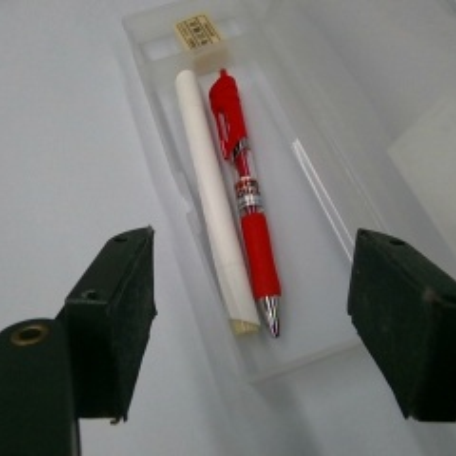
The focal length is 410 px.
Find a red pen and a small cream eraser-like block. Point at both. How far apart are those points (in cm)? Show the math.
Red pen: pixel (247, 200), depth: about 19.1 cm
Small cream eraser-like block: pixel (200, 31), depth: about 23.6 cm
Gap across the image: about 10.3 cm
Depth gap = 23.6 - 19.1 = 4.5 cm
Distance = sqrt(gap across the image^2 + depth gap^2) = sqrt(10.3^2 + 4.5^2) = 11.2 cm
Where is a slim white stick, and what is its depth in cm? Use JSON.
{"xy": [209, 200], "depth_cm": 19.8}
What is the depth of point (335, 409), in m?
0.160
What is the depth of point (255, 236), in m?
0.183
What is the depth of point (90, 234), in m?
0.202
